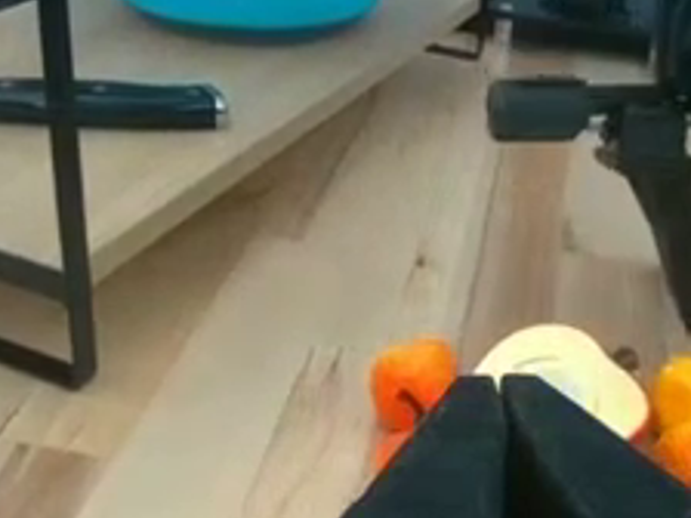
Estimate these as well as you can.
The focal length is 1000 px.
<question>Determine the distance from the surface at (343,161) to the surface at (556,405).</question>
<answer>About 42.7 centimeters apart.</answer>
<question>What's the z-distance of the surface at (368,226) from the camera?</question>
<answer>Close to 46.0 centimeters.</answer>
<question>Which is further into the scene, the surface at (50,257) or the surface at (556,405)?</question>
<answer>The surface at (50,257) lies farther out.</answer>
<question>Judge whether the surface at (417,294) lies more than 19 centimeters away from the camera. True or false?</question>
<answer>true</answer>
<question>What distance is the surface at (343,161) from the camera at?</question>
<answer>Looks like 51.7 centimeters.</answer>
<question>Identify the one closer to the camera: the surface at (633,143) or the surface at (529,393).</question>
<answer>The nearer one is the surface at (529,393).</answer>
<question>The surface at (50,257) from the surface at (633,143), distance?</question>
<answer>Looks like 20.2 centimeters.</answer>
